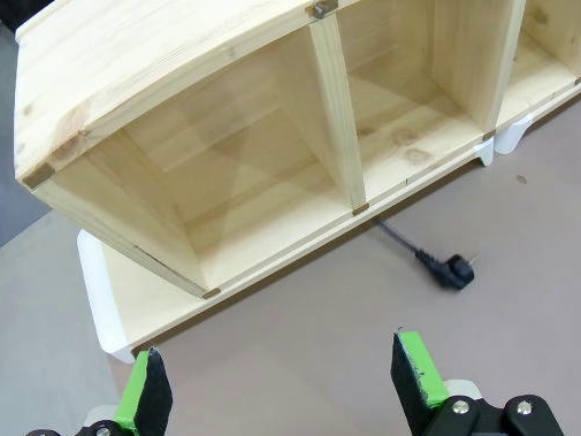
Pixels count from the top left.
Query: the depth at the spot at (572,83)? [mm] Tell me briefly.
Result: The spot at (572,83) appears at a camera distance of 459 mm.
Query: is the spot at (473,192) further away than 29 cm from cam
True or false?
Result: true
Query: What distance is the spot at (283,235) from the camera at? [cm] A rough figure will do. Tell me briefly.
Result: From the viewpoint of this photo, the spot at (283,235) is 46 cm away.
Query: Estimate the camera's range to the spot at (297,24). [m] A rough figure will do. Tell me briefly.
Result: In camera coordinates, the spot at (297,24) has a depth of 0.23 m.
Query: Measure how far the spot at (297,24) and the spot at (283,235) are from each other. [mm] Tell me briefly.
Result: The distance of the spot at (297,24) from the spot at (283,235) is about 267 mm.
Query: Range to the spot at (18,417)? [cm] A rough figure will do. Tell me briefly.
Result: The spot at (18,417) has a depth from the camera of 114 cm.
